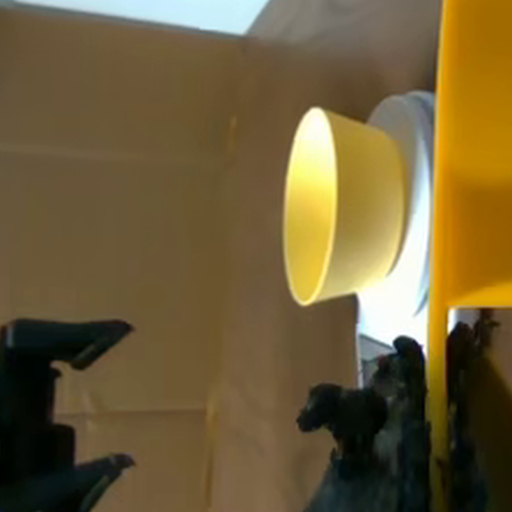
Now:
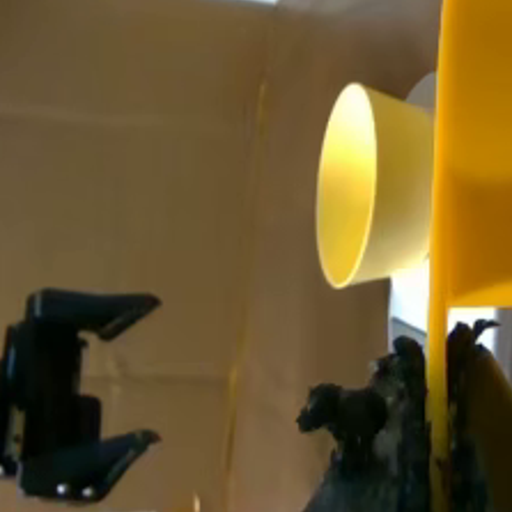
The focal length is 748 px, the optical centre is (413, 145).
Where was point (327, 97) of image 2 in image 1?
[291, 124]
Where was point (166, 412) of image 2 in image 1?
[142, 445]
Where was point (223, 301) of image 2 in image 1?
[199, 333]
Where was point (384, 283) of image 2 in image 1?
[351, 300]
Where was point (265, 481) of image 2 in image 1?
[243, 510]
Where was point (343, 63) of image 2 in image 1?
[309, 91]
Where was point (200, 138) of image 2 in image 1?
[173, 170]
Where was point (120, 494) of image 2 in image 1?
out of view
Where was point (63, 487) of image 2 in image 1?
out of view
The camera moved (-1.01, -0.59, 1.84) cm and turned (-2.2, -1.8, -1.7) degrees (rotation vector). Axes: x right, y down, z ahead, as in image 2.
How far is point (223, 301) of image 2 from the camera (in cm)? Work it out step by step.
In image 1: (199, 333)
Lens distortion: small
Corrected for the turn = (199, 333) rotated by (2.2, 1.8, 1.7) degrees = (221, 295)
Disparity in y = 295 − 301 = -6 px, too small to triangulate
Depth by eye ≈ 117.5 cm
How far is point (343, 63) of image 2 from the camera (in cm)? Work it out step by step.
In image 1: (309, 91)
Lens distortion: small
Corrected for the turn = (309, 91) rotated by (2.2, 1.8, 1.7) degrees = (335, 60)
Disparity in x = 335 − 343 = -8 px, too small to triangulate
Depth by eye ≈ 78.7 cm
